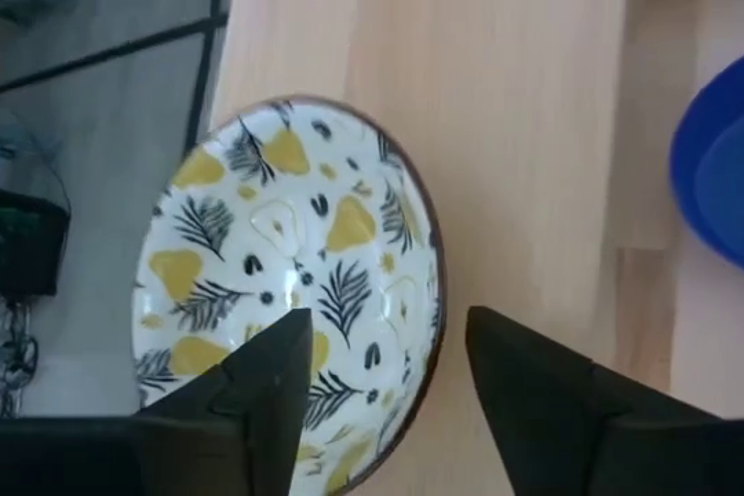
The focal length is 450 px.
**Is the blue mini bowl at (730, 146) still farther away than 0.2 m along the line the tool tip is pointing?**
no

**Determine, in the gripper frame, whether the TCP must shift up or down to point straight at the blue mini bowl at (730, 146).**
up

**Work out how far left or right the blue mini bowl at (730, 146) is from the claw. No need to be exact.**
right by 0.20 m

